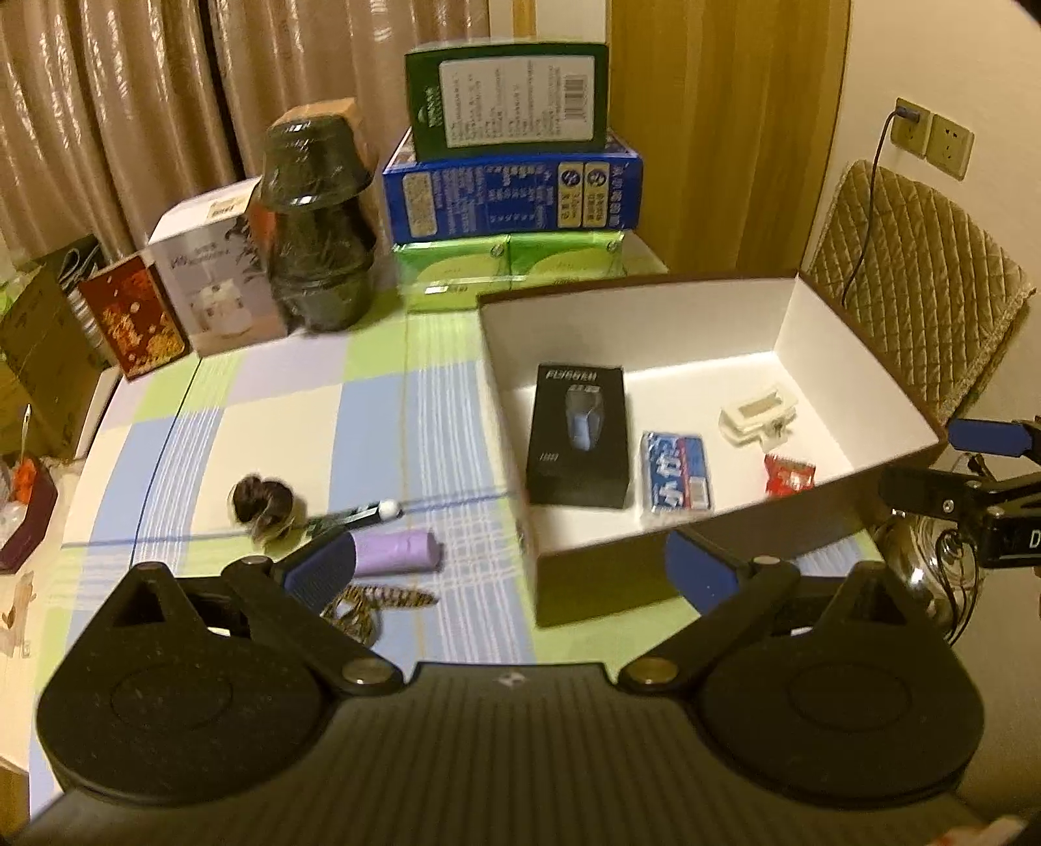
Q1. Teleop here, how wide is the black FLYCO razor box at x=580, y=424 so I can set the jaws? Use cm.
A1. 7.8 cm

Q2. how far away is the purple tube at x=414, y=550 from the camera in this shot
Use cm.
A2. 34.1 cm

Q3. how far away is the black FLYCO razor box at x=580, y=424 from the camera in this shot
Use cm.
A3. 39.0 cm

